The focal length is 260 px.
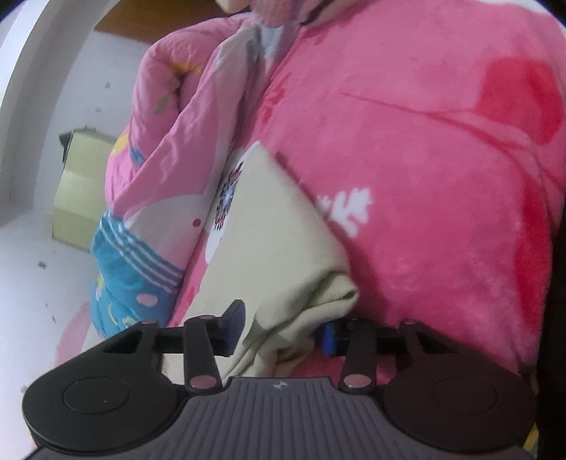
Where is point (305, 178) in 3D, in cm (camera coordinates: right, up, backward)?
(2.1, 5.2, -21.2)

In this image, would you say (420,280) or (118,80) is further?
(118,80)

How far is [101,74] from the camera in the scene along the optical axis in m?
1.784

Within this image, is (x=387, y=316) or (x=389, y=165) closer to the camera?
(x=387, y=316)

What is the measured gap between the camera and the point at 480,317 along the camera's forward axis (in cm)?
7.0

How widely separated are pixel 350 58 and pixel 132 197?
1.524ft

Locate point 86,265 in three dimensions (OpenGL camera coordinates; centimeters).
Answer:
(-182.9, -22.1, -199.5)

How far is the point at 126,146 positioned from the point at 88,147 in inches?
65.71

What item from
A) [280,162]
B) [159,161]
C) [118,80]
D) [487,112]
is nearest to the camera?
[487,112]

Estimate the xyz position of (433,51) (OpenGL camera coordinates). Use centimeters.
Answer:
(9.5, 11.8, -11.1)

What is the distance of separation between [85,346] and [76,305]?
1.605 ft

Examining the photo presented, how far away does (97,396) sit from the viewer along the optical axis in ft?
0.138

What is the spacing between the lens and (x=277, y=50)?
1.584 feet

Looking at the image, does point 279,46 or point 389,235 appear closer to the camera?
point 389,235

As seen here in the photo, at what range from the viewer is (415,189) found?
0.358 ft

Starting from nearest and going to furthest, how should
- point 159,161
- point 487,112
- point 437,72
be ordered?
1. point 487,112
2. point 437,72
3. point 159,161

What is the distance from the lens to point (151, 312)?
66.4 cm

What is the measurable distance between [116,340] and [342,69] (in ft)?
0.918

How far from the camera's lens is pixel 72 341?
118.8 cm

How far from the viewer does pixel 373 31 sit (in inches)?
7.29

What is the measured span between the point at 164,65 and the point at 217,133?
25.9 centimetres

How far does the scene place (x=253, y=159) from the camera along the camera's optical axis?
0.289 metres

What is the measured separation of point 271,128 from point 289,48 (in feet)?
0.922
